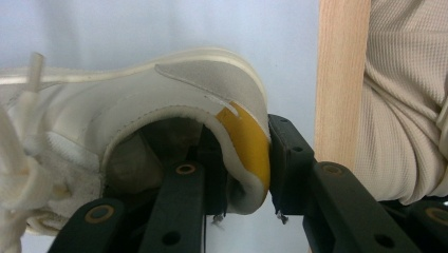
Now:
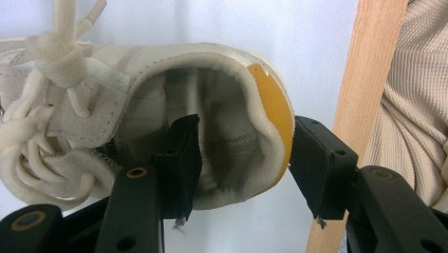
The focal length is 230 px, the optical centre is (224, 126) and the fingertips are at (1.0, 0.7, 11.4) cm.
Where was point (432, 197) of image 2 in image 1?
[436, 175]
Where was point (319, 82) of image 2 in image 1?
[294, 66]
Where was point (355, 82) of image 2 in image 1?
[334, 63]
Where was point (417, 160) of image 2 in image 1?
[415, 139]
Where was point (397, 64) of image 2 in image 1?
[379, 47]
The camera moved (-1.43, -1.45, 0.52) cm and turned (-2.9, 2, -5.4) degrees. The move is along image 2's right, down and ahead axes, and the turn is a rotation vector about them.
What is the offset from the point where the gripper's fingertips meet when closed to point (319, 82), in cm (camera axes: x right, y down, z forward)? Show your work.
Same point in image 1: (294, 66)
Lens distortion: small
With the camera's turn undone = (294, 66) rotated by (2.9, -2, 5.4) degrees = (292, 61)
Disparity in x = 292 - 319 = -27 px
Pixels from centre = 292 - 224 = 68 px
Depth = (focal length × move right - pixels from centre × move ahead) / disparity = (230 × (-1.43) - 68 × 0.52) / (-27) = (-328.9 - 35.36) / (-27) = -364.26 / (-27) = 13.5 cm
Right of the camera = (x - centre x) × depth / focal length = (319 - 224) × 13.5 / 230 = 5.6 cm
Down from the camera = (y - centre y) × depth / focal length = (82 - 126) × 13.5 / 230 = -2.6 cm
Offset = (right, down, depth) - fingertips = (5.6, -2.6, 13.5) - (1.0, 0.7, 11.4) = (4.6, -3.3, 2.1) cm
Between the fingers? no
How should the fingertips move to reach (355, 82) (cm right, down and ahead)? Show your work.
Same point in image 1: (334, 63)
Lens distortion: small
With the camera's turn undone = (334, 63) rotated by (2.9, -2, 5.4) degrees = (332, 62)
Disparity in x = 332 - 355 = -23 px
Pixels from centre = 332 - 224 = 108 px
Depth = (focal length × move right - pixels from centre × move ahead) / disparity = (230 × (-1.43) - 108 × 0.52) / (-23) = (-328.9 - 56.16) / (-23) = -385.06 / (-23) = 16.7 cm
Right of the camera = (x - centre x) × depth / focal length = (355 - 224) × 16.7 / 230 = 9.5 cm
Down from the camera = (y - centre y) × depth / focal length = (82 - 126) × 16.7 / 230 = -3.2 cm
Offset = (right, down, depth) - fingertips = (9.5, -3.2, 16.7) - (1.0, 0.7, 11.4) = (8.5, -3.9, 5.3) cm
Between the fingers? no
